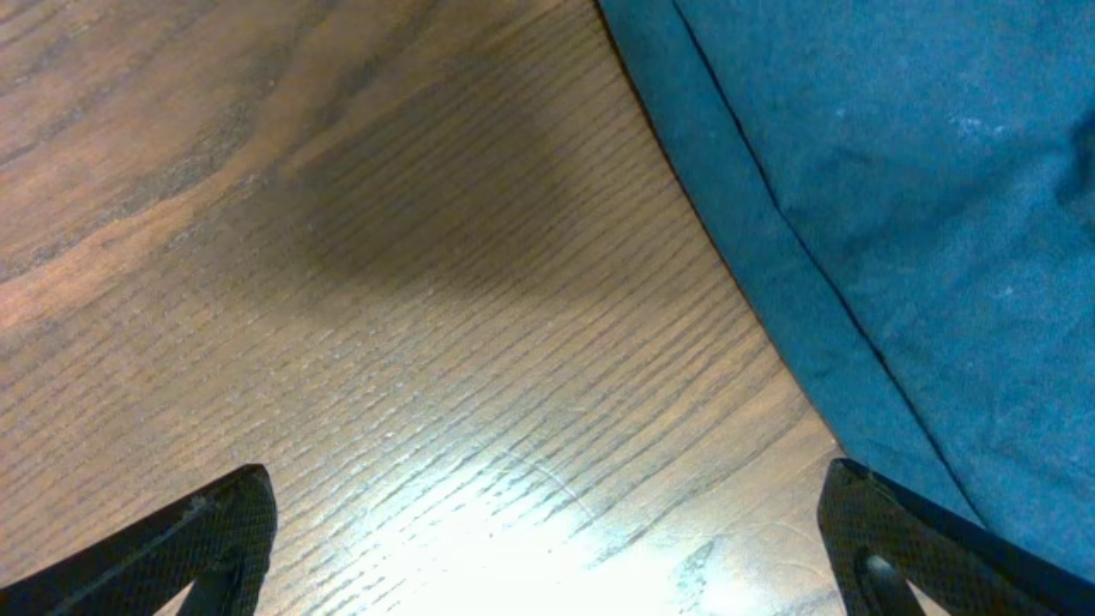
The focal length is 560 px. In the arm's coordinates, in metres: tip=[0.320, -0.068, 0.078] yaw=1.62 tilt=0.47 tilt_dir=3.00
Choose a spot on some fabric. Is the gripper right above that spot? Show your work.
Fabric: at (876, 125)
Going straight down, the gripper lands at: (516, 420)
Offset right in the picture ≈ 0.116 m
Offset up in the picture ≈ 0.097 m
Picture right, in the arm's axes = (cos(yaw), sin(yaw)) = (cos(1.62), sin(1.62)) = (-0.049, 0.999)
Picture up, in the arm's axes = (-sin(yaw), cos(yaw)) = (-0.999, -0.049)
Move = offset right × picture right + offset up × picture up = 0.116 × (-0.049, 0.999) + 0.097 × (-0.999, -0.049) = (-0.103, 0.111) m
Target = tip + move = (0.320, -0.068) + (-0.103, 0.111) = (0.217, 0.043) m
Distance to move = √((-0.103)² + 0.111²) = 0.151 m
Lined up (within 0.02 m)? 0.151 ≥ 0.02, so no
